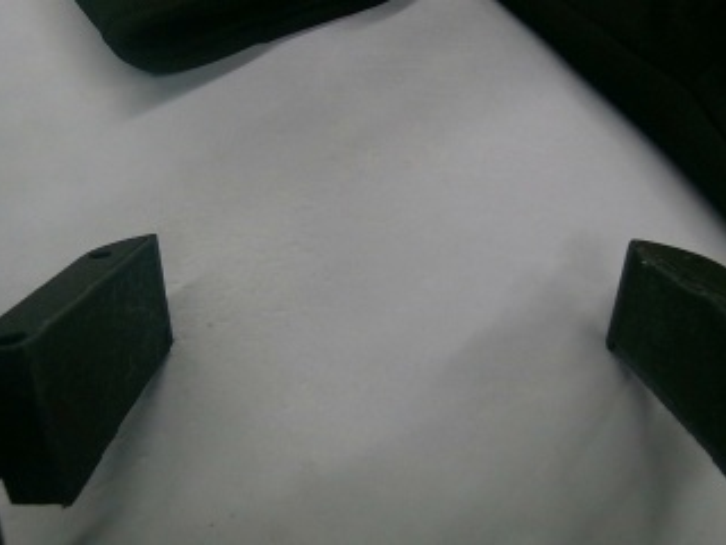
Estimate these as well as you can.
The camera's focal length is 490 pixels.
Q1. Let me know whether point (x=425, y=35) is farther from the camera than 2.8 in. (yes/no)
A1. yes

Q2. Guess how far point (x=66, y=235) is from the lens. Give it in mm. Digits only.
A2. 107

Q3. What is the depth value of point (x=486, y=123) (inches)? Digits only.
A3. 4.9

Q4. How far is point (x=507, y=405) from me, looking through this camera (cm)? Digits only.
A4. 9.5

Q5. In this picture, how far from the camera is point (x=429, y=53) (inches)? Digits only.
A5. 5.3

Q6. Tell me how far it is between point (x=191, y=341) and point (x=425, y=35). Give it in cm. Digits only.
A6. 10.3

